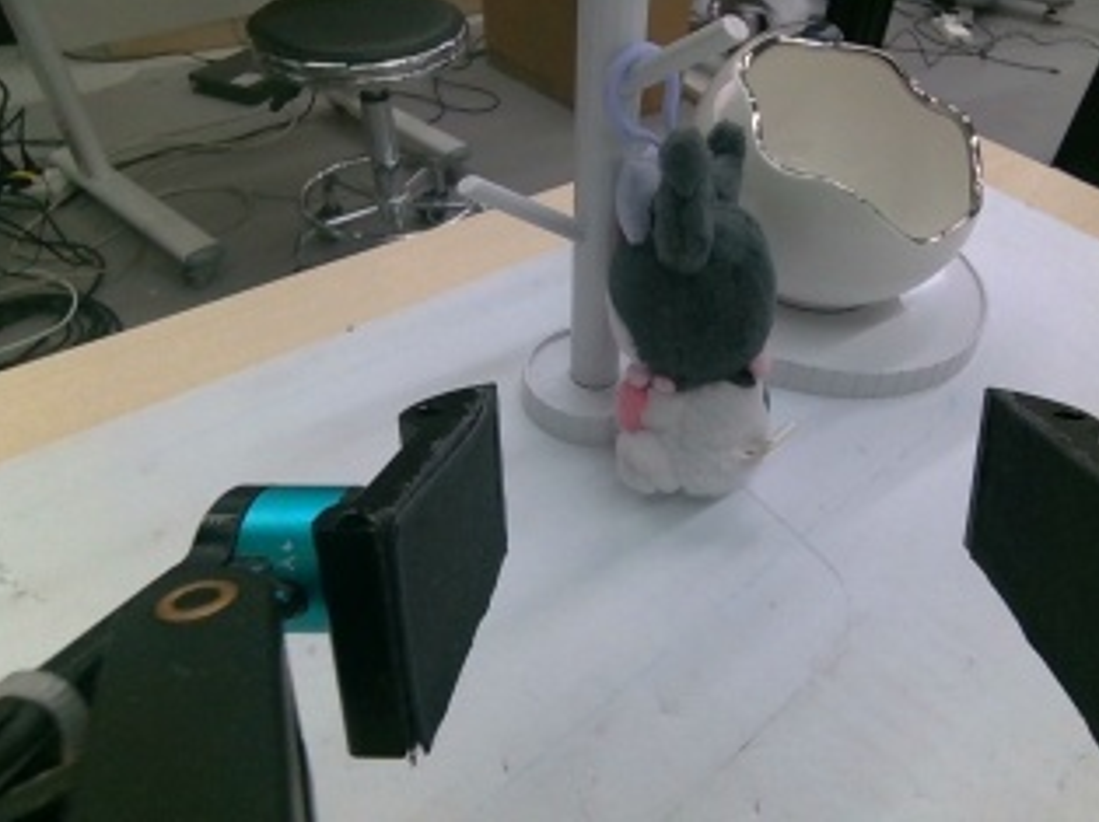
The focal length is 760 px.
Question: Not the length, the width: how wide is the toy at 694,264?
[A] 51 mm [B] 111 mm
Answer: A

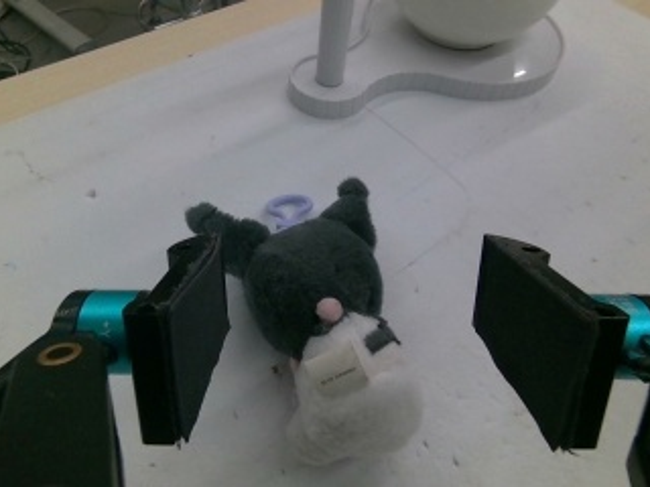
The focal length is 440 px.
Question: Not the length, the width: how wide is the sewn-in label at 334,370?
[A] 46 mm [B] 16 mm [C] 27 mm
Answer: B

